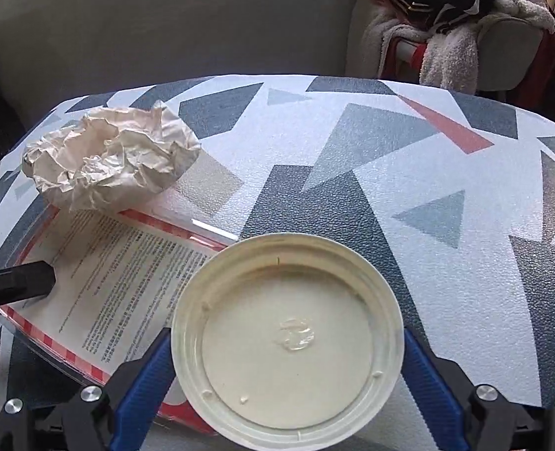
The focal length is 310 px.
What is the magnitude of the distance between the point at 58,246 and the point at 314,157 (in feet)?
0.646

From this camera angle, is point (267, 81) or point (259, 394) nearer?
point (259, 394)

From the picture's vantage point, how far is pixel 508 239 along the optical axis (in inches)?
6.42

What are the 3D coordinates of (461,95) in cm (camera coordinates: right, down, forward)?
(23.9, -17.7, 32.4)

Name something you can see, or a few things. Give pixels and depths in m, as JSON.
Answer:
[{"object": "table", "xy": [487, 210], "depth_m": 0.183}, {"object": "round cream plastic lid", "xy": [289, 345], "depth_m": 0.115}, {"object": "package", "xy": [115, 280], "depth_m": 0.148}]

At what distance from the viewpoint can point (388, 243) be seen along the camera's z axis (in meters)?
0.174

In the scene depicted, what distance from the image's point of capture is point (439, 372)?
75 millimetres

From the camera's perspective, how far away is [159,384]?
0.087 metres

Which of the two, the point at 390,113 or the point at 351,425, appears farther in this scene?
the point at 390,113

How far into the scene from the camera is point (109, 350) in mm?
127

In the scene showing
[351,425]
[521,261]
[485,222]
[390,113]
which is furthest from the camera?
[390,113]

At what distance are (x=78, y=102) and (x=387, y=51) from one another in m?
0.831

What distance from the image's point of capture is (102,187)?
0.147 m

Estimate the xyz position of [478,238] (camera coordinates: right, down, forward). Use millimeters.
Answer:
(130, 6, 168)

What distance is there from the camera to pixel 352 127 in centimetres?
27.1

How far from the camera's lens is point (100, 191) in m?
0.148

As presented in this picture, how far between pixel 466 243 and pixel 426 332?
0.071 m

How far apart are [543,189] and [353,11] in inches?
39.44
